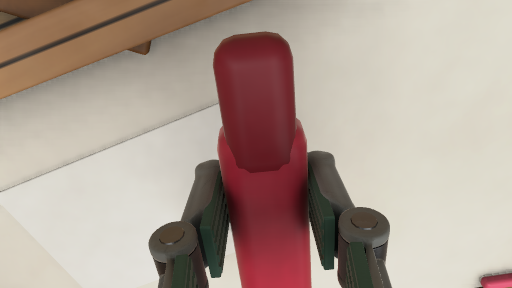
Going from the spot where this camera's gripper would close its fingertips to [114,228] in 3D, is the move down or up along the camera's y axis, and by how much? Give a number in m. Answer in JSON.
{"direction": "down", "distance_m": 0.045}

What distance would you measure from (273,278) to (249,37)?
0.330 ft

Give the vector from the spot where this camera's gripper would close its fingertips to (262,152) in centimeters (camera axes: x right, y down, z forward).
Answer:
(-0.2, -2.0, -2.4)

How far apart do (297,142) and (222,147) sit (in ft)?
0.09

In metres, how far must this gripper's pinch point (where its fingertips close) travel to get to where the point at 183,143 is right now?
0.11

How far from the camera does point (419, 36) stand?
0.692 ft

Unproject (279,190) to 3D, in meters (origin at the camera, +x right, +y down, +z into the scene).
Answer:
(0.009, 0.017, 0.119)

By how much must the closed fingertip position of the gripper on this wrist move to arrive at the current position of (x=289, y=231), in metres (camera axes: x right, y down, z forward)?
(0.009, 0.012, -0.006)

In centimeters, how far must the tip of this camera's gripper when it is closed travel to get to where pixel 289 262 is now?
2.9

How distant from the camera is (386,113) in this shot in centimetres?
23.4

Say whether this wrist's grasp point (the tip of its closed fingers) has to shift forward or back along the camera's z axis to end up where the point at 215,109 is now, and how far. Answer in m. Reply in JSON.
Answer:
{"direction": "forward", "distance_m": 0.085}

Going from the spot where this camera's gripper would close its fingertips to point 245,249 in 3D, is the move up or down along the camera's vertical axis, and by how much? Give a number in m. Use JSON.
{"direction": "down", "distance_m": 0.021}

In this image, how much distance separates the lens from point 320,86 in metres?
0.22

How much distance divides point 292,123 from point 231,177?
3.0 centimetres

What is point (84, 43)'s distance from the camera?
0.549 ft

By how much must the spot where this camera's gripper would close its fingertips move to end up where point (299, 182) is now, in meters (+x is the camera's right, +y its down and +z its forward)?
(0.012, -0.008, -0.015)

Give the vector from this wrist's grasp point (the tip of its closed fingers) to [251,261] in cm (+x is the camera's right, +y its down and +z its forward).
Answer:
(-0.6, 2.7, 0.2)

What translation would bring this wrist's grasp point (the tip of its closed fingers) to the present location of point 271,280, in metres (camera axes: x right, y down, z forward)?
(0.002, 0.037, 0.006)

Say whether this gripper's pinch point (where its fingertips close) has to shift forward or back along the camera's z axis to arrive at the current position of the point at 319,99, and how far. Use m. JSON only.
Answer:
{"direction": "forward", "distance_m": 0.090}

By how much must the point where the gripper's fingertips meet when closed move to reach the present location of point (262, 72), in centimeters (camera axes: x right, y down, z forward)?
(-0.3, -4.4, -3.7)
